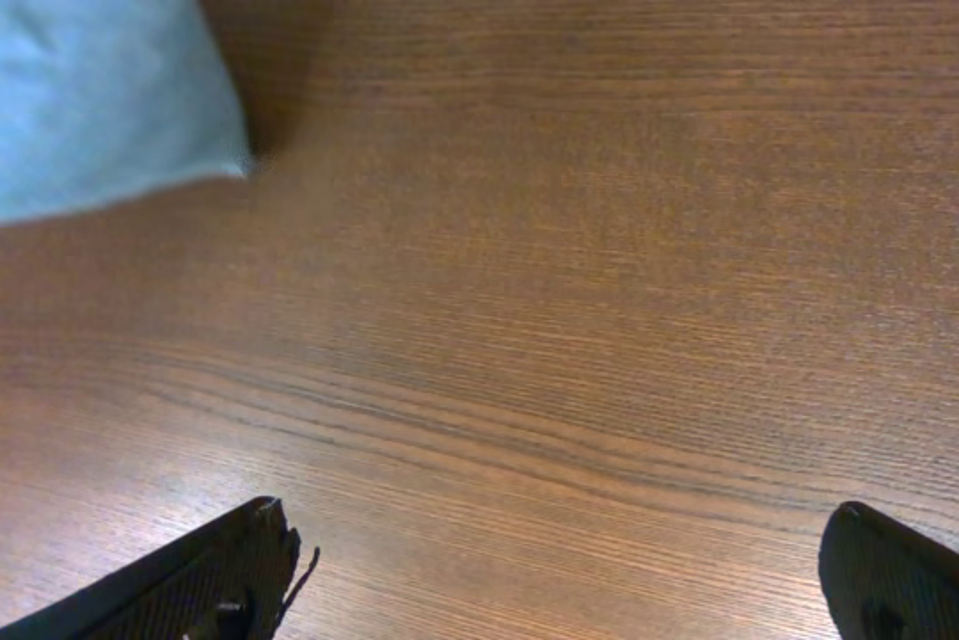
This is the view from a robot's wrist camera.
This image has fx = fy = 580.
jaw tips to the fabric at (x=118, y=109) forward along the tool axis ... 179 millimetres
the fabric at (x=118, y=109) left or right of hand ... left
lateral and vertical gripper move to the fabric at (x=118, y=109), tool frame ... left 184 millimetres, up 51 millimetres
